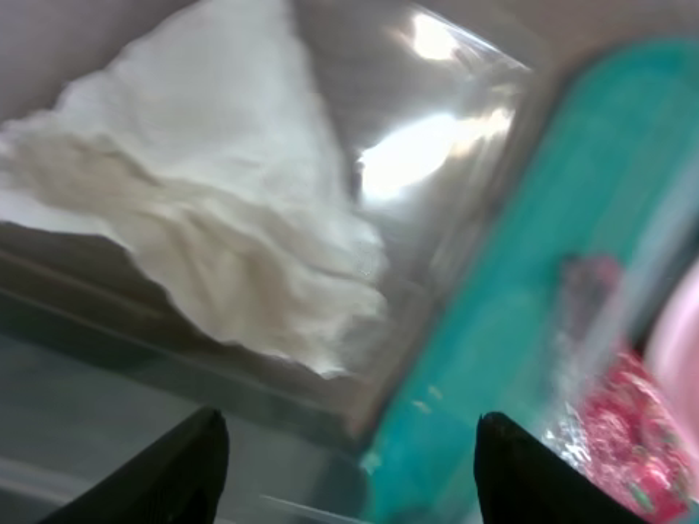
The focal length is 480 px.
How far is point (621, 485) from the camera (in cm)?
22.2
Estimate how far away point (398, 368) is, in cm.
22.7
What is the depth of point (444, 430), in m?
0.246
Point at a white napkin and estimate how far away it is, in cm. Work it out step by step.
Position in the image: (179, 159)
Endpoints: (110, 64), (299, 362)
Span in the image = sqrt((299 - 110)^2 + (362 - 64)^2) = 353 px
Actual span ≈ 12.7 cm
Depth = focal length * actual span / span in the image = 480 * 12.7 / 353 = 17.3 cm
